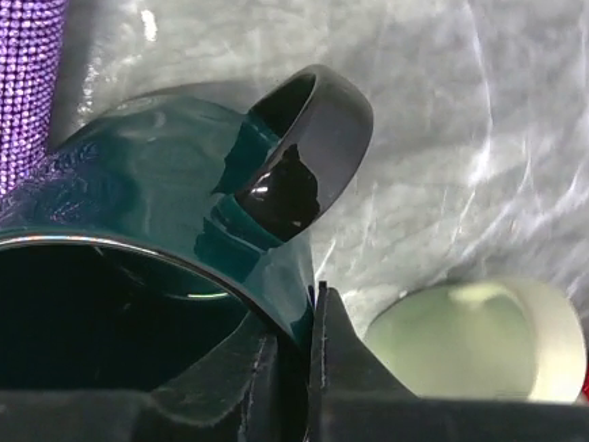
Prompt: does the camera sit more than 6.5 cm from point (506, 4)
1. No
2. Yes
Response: 2

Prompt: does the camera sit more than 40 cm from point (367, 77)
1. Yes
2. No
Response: 2

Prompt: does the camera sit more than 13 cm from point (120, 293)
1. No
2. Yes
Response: 2

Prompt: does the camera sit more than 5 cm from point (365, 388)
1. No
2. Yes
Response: 2

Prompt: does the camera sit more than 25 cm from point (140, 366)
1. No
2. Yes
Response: 1

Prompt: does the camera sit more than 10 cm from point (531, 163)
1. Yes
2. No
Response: 1

